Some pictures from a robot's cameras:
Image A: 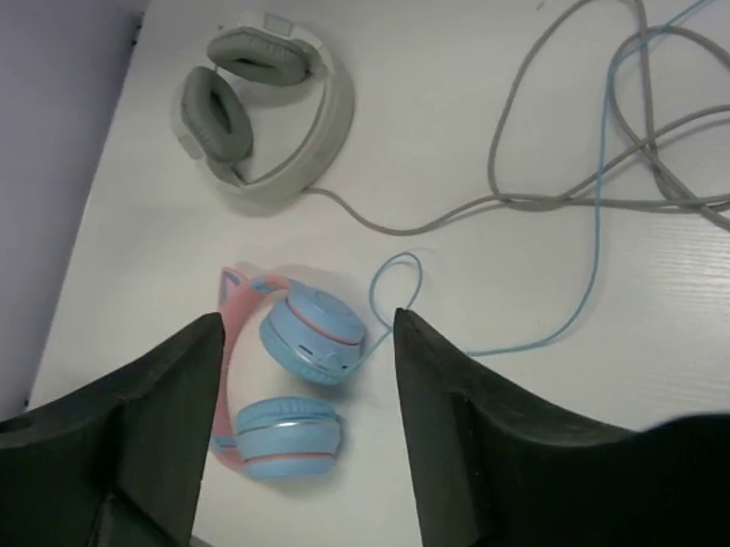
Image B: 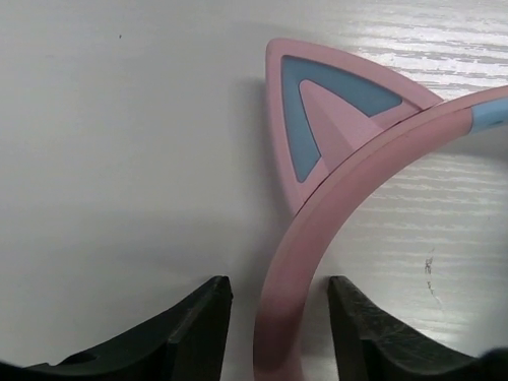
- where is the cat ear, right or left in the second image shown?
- Right
